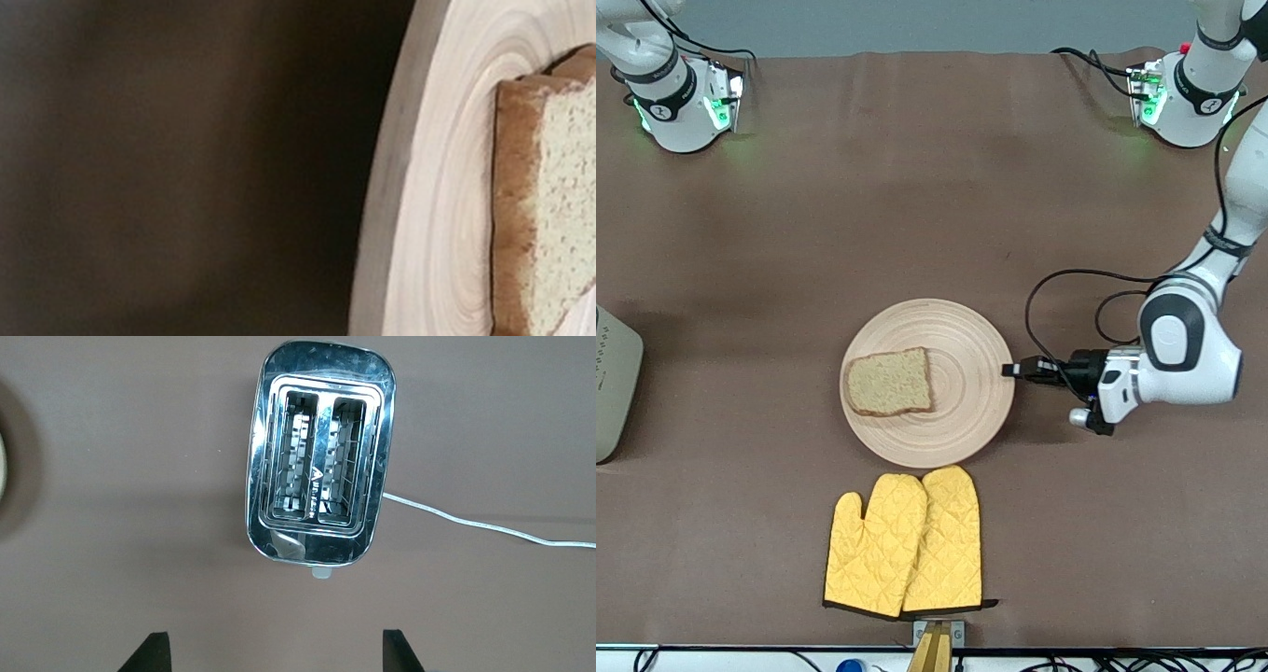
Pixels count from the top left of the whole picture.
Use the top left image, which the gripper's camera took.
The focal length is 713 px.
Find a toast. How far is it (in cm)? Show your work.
Location: (583, 193)
Edge pixels: (570, 310), (585, 44)
Size in the image = sqrt((585 - 570)^2 + (310 - 44)^2) = 266 px
True size ≈ 11.4 cm
Depth = focal length * true size / size in the image = 713 * 11.4 / 266 = 30.6 cm
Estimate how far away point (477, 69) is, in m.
0.229
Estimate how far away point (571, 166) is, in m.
0.277
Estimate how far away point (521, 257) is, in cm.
27.1
